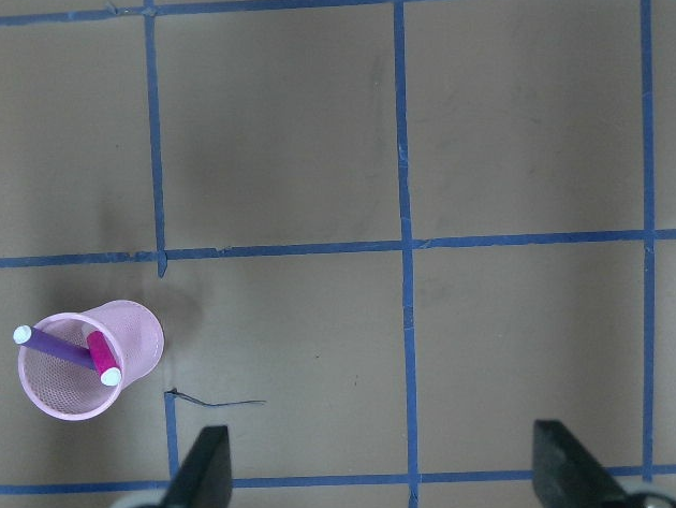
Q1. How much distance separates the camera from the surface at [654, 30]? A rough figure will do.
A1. 0.48 meters.

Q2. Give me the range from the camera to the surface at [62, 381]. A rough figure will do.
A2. 0.45 meters.

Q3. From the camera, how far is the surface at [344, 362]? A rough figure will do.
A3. 0.51 meters.

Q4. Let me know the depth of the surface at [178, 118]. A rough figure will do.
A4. 0.49 meters.

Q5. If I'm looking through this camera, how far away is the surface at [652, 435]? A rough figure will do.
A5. 0.50 meters.

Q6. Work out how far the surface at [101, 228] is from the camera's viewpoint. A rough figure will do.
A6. 0.50 meters.

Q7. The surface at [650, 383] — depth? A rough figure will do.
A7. 0.50 meters.

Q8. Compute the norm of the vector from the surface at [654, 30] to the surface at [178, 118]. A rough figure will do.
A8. 0.47 meters.

